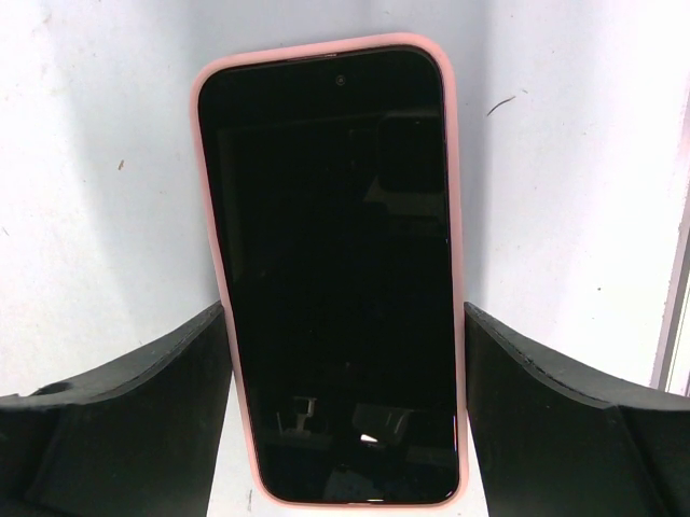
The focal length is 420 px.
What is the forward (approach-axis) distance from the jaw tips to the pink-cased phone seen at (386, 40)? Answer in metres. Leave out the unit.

0.041

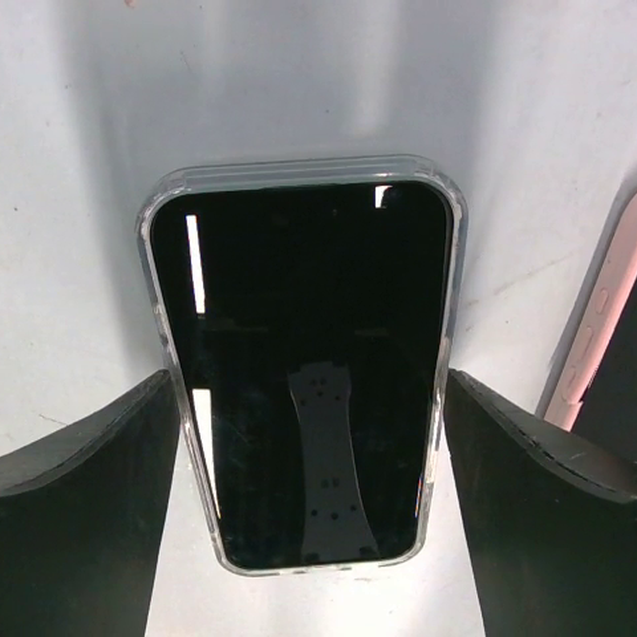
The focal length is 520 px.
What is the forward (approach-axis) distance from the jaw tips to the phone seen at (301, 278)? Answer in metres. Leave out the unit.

0.010

